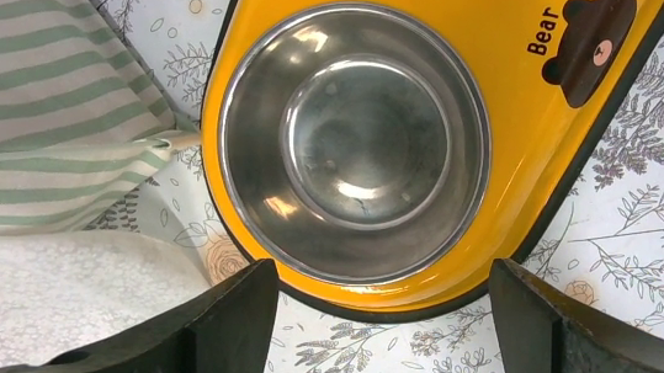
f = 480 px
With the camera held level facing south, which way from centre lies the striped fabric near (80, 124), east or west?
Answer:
East.
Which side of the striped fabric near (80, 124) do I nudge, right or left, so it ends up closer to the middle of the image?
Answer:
Left.
